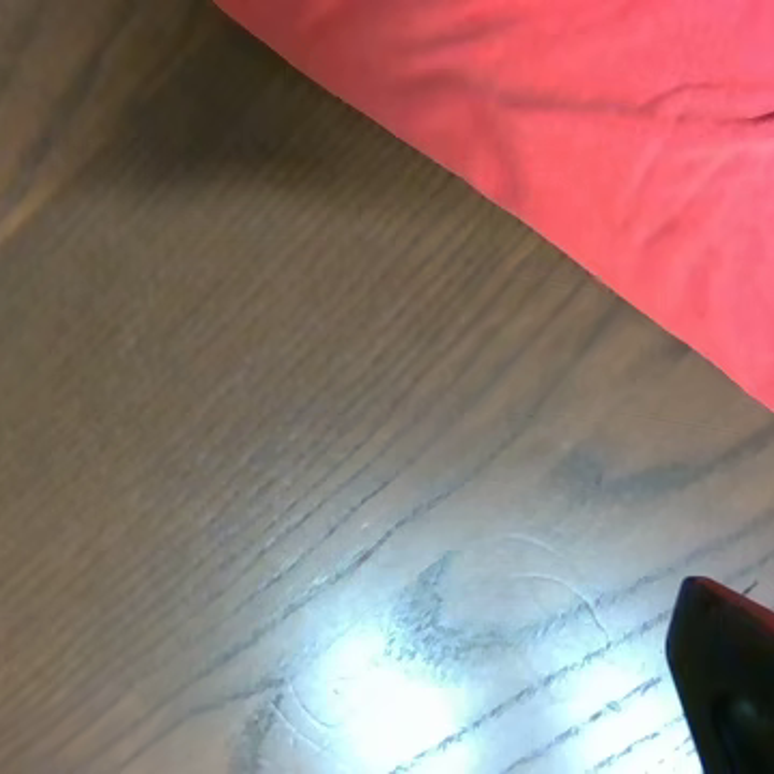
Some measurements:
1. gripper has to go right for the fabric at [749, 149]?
yep
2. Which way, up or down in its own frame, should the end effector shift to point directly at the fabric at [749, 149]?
up
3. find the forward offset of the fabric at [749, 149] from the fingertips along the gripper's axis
15.1 centimetres
